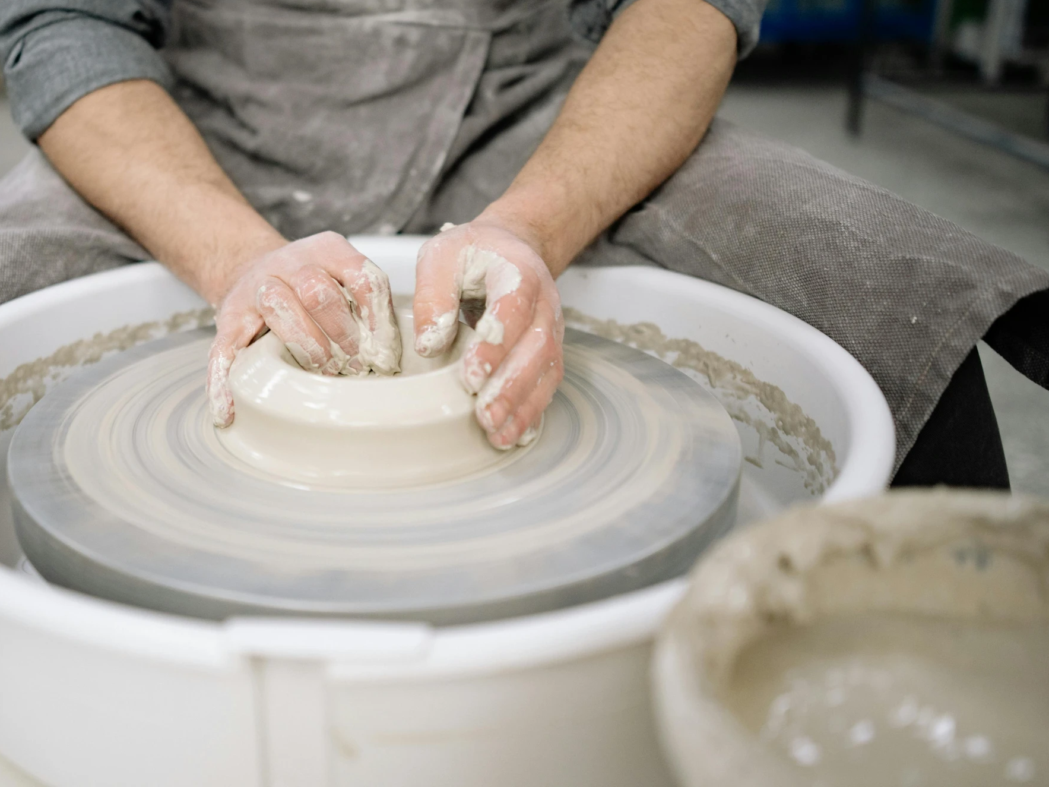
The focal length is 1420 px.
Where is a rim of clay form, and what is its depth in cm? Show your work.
Pixel: (357, 418)
Endpoints: (237, 412), (522, 448)
Apparent size = sqrt((522 - 237)^2 + (448 - 412)^2) = 287 px
True size: about 13.4 cm
Depth = focal length * true size / apparent size = 1420 * 13.4 / 287 = 66.3 cm
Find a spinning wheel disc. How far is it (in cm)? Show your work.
Pixel: (367, 546)
Endpoints: (15, 501), (735, 496)
Apparent size = sqrt((735 - 15)^2 + (501 - 496)^2) = 720 px
True size: about 32.6 cm
Depth = focal length * true size / apparent size = 1420 * 32.6 / 720 = 64.3 cm
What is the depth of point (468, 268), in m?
0.707
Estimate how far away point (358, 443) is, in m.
0.658
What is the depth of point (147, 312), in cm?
87.8
